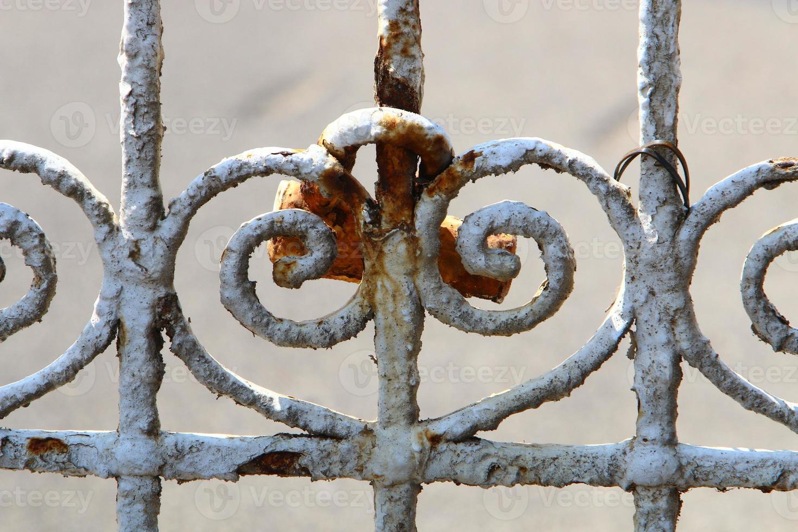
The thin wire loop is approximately 1.0 inches in width.
